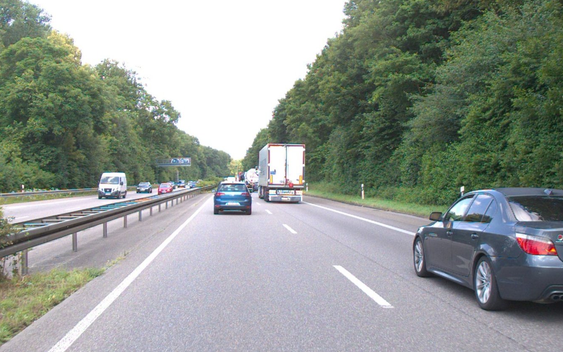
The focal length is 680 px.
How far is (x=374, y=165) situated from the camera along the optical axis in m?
55.1

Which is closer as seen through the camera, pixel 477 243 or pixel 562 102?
pixel 477 243

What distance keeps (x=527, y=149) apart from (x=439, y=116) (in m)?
8.59

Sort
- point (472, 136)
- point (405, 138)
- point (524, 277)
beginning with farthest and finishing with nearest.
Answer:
point (405, 138) → point (472, 136) → point (524, 277)

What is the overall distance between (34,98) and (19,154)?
5.71 metres

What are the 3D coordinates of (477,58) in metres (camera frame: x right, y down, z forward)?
(9.14, -5.21, 32.43)

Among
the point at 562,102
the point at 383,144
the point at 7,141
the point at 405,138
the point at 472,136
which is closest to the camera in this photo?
the point at 562,102

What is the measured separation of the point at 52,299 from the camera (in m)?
8.20

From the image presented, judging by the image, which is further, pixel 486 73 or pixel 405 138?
pixel 405 138

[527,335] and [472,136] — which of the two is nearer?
[527,335]

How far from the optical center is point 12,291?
342 inches

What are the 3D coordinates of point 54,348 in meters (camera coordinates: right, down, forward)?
(-2.04, 1.48, 6.03)

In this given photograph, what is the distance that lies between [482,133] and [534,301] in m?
25.0

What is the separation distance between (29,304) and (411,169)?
37.9m

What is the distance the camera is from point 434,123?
129ft

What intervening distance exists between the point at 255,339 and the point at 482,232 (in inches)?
148

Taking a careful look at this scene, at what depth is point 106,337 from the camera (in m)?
6.48

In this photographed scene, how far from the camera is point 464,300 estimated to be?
29.2 ft

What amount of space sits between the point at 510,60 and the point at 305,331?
88.6ft

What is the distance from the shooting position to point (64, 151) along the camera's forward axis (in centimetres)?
7162

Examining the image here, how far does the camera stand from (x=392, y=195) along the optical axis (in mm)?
46153

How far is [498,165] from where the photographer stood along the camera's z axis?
98.9 ft

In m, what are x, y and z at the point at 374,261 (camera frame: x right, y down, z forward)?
(1.77, 1.55, 13.15)
